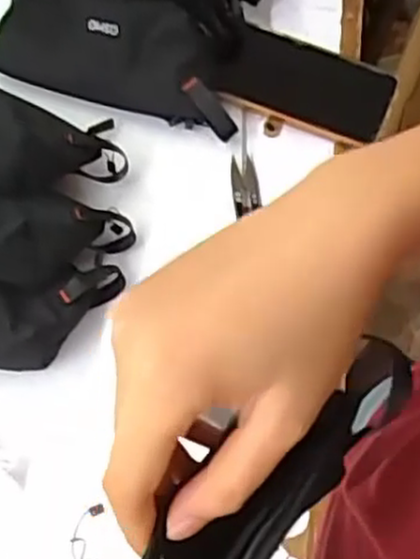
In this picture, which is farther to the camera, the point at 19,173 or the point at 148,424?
the point at 19,173

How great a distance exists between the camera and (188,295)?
22.5 centimetres

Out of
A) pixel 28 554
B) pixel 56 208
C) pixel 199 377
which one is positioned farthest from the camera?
pixel 56 208

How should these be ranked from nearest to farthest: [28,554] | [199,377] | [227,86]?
[199,377]
[28,554]
[227,86]

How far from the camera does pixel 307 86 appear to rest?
0.65m

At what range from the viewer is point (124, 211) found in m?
0.59

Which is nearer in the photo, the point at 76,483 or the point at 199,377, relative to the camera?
the point at 199,377

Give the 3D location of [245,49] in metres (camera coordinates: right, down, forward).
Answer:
(0.029, -0.188, 0.647)

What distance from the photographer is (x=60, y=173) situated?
0.60 metres

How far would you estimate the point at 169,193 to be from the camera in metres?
0.61

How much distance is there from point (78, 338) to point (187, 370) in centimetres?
37.4

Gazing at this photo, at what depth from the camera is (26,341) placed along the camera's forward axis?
52.9 cm

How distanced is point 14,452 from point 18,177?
211 millimetres

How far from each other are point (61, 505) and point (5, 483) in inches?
1.80

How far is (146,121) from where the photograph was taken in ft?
2.11

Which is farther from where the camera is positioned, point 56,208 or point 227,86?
point 227,86

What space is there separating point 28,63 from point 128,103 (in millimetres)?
97

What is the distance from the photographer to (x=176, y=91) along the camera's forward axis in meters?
0.62

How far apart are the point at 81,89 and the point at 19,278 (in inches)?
7.34

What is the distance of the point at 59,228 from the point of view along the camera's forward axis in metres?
0.55

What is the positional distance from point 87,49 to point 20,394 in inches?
11.41

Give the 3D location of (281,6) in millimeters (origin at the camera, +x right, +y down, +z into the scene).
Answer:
(63, -237, 693)

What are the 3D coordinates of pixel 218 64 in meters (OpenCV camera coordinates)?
(0.007, -0.174, 0.639)
